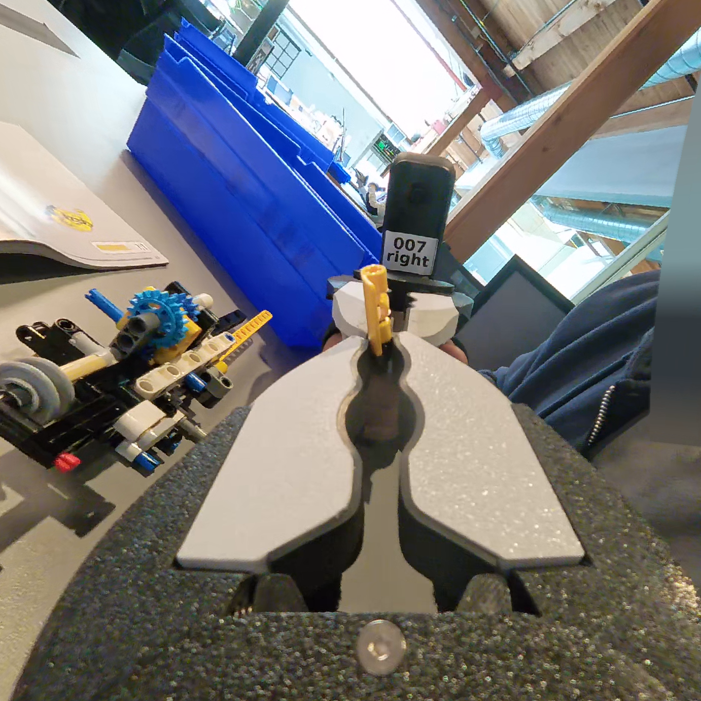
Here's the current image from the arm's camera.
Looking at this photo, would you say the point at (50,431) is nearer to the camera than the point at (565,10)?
Yep.
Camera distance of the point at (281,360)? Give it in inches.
12.7 in.
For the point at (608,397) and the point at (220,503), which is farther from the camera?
The point at (608,397).
